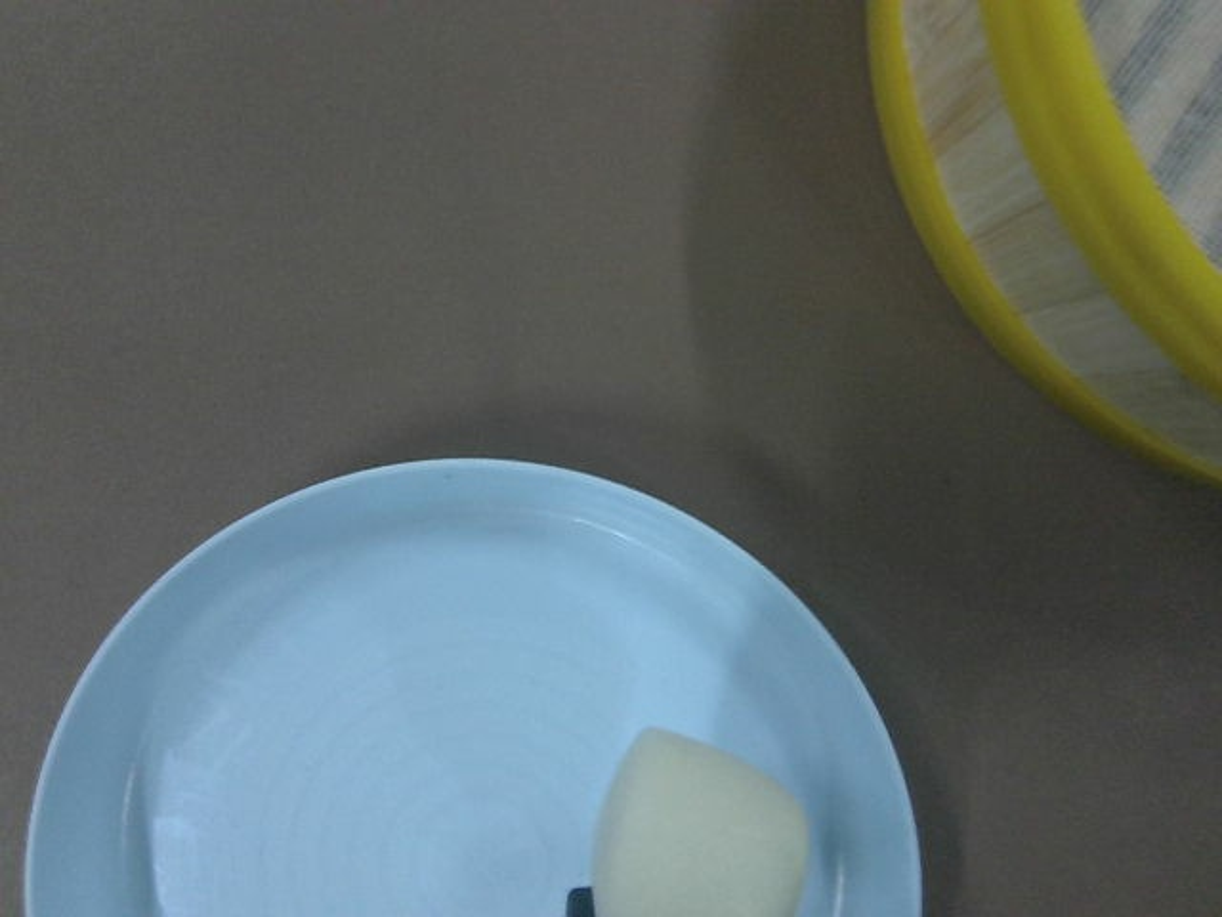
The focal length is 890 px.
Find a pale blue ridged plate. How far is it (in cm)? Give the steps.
Position in the image: (382, 725)
Opposite edges: (75, 687), (863, 687)
Span in the image = 863 - 75 = 788 px
Real span ~ 15.9 cm
Depth = focal length * real span / span in the image = 890 * 15.9 / 788 = 18.0 cm
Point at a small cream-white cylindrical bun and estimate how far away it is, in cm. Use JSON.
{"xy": [703, 830], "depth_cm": 14.5}
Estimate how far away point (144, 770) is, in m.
0.196
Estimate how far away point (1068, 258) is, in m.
0.149
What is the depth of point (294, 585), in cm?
19.5
